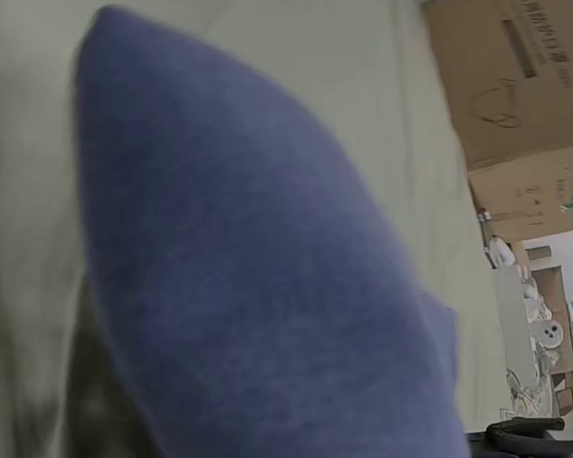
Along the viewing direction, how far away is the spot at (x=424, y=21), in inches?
37 in from the camera.
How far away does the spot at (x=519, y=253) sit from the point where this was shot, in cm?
123 cm, roughly.
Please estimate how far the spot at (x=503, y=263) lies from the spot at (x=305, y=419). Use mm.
It comes to 1212 mm.
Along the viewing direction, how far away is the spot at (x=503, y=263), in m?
Roughly 1.06 m.
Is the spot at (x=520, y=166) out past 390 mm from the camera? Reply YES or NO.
YES
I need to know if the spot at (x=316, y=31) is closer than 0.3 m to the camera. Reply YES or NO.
YES
